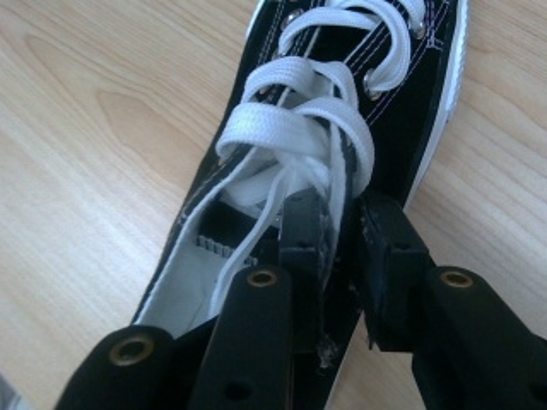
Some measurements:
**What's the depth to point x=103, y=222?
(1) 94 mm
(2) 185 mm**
2

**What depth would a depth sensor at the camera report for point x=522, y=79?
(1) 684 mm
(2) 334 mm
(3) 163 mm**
3

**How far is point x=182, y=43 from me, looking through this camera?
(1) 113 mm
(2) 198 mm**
2

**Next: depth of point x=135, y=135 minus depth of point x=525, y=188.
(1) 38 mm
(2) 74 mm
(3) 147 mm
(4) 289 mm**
1

